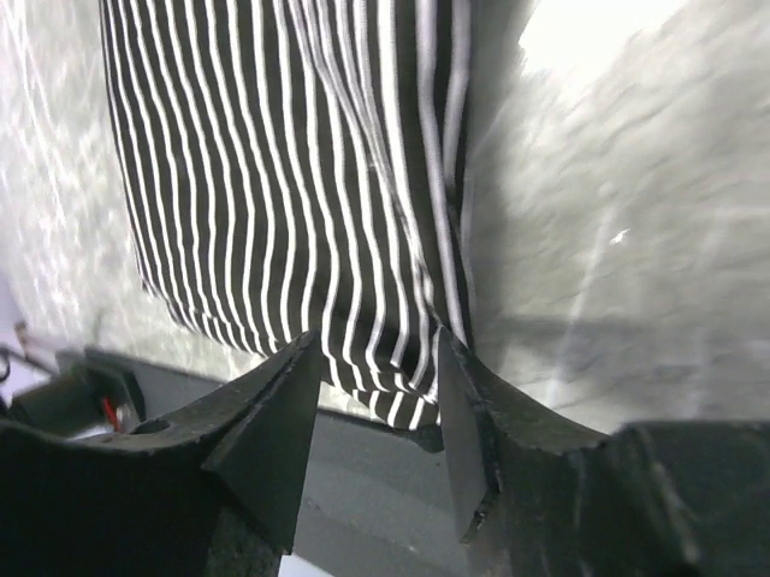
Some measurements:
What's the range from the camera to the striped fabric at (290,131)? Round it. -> roughly 18 centimeters
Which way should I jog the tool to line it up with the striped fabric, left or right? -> left
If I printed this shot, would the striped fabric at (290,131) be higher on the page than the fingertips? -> yes
